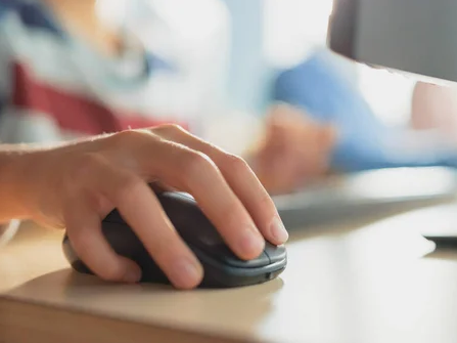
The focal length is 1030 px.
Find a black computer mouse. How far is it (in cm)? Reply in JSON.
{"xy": [197, 243], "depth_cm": 46.3}
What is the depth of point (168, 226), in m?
0.460
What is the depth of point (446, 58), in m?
0.602
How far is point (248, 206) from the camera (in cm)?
48.6
